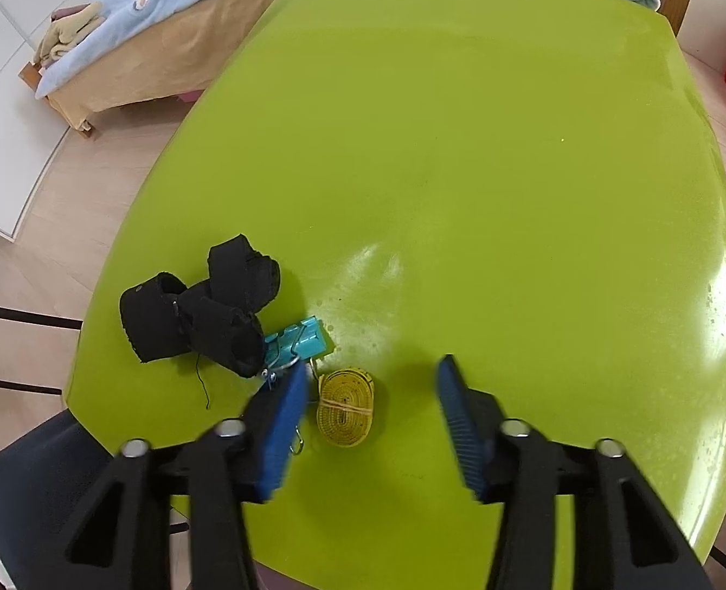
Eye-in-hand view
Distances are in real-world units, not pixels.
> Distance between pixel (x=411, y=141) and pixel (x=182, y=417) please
0.183 meters
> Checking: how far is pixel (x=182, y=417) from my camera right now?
0.140 meters
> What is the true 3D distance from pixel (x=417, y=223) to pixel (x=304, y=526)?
0.143 meters
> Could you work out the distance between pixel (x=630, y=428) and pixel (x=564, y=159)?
0.137 meters
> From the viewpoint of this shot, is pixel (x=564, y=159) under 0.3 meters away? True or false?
true
